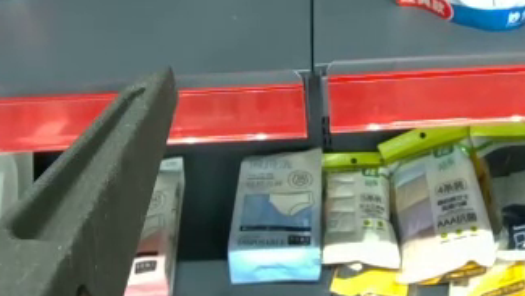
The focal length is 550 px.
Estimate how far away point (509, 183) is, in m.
0.689
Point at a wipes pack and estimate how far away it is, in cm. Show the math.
Position in the image: (275, 227)
Endpoints: (274, 281), (276, 156)
Size in pixels = √((276 - 274)² + (281 - 156)²) = 125 px
True size ≈ 17.7 cm
Depth = focal length × true size / size in pixels = 550 × 17.7 / 125 = 77.9 cm
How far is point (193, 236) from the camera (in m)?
0.761
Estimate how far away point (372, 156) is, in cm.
81.8
